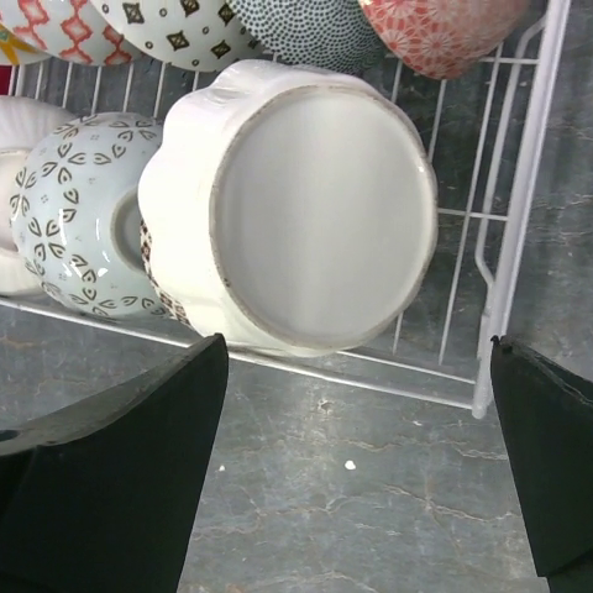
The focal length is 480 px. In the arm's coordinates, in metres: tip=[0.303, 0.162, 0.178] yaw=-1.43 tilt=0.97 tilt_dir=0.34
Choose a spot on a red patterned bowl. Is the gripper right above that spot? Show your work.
Red patterned bowl: at (439, 36)
Spot straight below the gripper: (431, 337)
Gap right in the image ≈ 0.020 m
Gap up in the image ≈ 0.133 m
Image right, in the arm's axes = (cos(yaw), sin(yaw)) = (cos(-1.43), sin(-1.43)) = (0.140, -0.990)
Image up, in the arm's axes = (-sin(yaw), cos(yaw)) = (0.990, 0.140)
Move = gap right * image right + gap up * image up = 0.020 * (0.140, -0.990) + 0.133 * (0.990, 0.140) = (0.134, -0.001) m
Goal = tip + move = (0.303, 0.162) + (0.134, -0.001) = (0.437, 0.161) m
Length of the move = sqrt(0.134^2 + (-0.001)^2) = 0.134 m
Lined up (within 0.02 m)? 0.134 >= 0.02, so no
